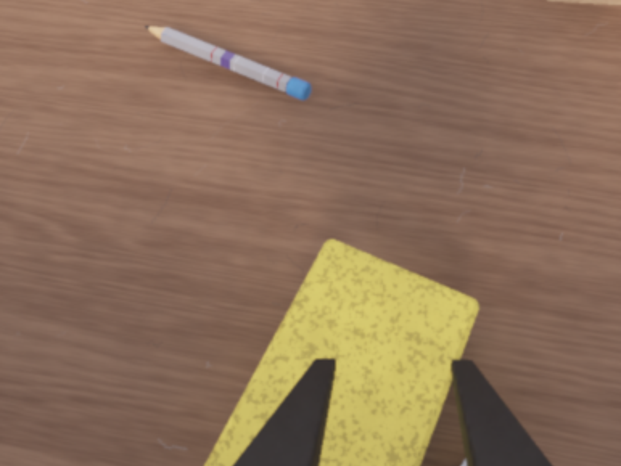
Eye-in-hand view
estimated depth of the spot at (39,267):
0.28 m.
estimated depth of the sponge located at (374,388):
0.20 m.
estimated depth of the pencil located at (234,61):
0.30 m.
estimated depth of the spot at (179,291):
0.26 m.
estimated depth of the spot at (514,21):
0.30 m.
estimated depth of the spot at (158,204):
0.28 m.
